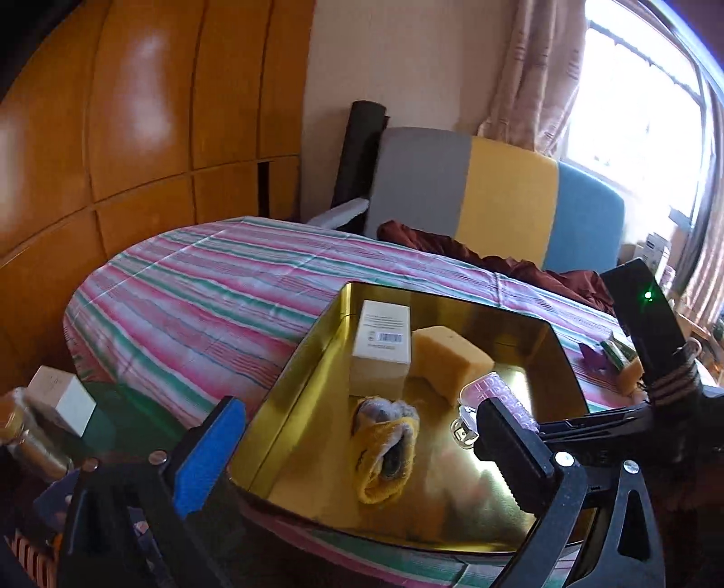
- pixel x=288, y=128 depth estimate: 113.9 centimeters.
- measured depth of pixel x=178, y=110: 55.6 centimeters.
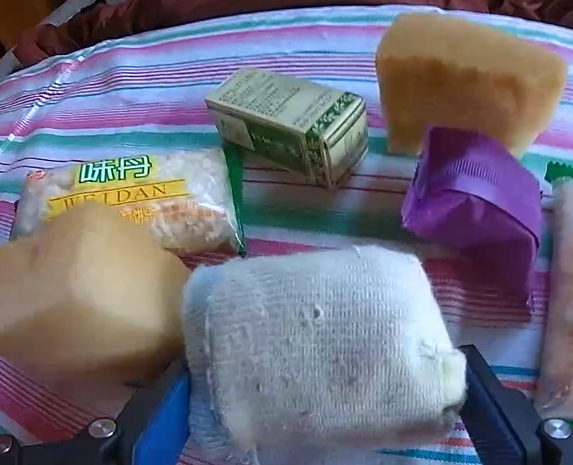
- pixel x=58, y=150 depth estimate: 23.6 centimeters.
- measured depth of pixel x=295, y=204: 16.5 centimeters.
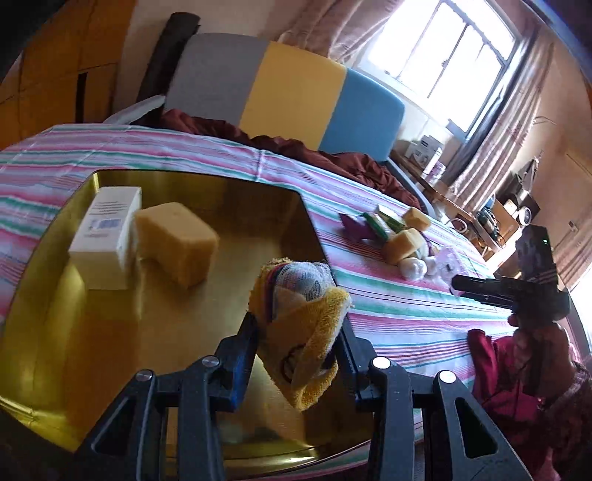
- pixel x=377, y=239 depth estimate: 36.3 centimeters.
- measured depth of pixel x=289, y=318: 9.6 centimeters.
